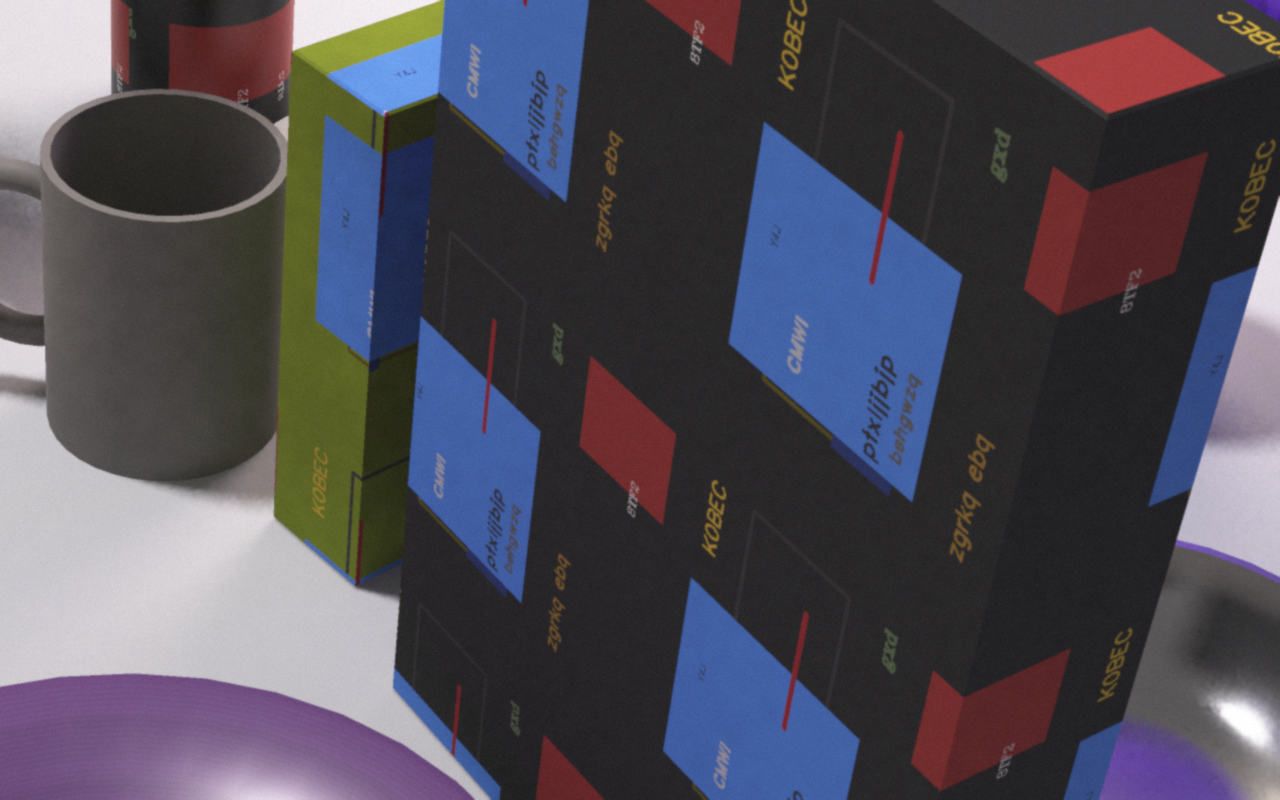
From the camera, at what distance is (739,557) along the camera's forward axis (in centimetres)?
61.4

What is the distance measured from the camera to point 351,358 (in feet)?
2.536

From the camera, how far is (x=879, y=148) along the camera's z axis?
53.1cm

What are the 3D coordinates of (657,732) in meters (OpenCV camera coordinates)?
(0.004, 0.082, 0.667)

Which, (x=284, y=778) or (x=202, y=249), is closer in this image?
(x=284, y=778)

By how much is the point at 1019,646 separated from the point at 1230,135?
12.0 centimetres

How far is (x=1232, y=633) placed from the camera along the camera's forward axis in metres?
0.810

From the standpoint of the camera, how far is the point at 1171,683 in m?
0.811

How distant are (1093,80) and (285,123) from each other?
0.515 meters

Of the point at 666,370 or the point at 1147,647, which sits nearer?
the point at 666,370

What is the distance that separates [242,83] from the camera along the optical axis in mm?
977

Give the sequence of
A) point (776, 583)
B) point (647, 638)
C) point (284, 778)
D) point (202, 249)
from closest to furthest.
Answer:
point (776, 583), point (647, 638), point (284, 778), point (202, 249)

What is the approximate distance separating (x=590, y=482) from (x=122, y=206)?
0.270 meters

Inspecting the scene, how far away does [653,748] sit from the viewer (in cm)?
67.1

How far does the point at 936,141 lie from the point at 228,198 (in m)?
0.396

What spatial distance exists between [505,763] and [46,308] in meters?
0.217

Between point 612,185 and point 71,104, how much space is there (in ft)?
1.504

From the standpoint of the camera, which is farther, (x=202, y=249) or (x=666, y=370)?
(x=202, y=249)

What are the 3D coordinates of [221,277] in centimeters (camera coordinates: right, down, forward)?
(-12.5, -3.7, 80.9)

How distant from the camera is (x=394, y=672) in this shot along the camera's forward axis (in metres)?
0.780

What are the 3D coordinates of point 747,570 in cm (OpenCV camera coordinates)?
(2.4, 3.9, 61.3)

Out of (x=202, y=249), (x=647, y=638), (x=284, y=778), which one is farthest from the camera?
(x=202, y=249)

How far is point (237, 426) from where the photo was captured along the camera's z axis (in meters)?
0.848
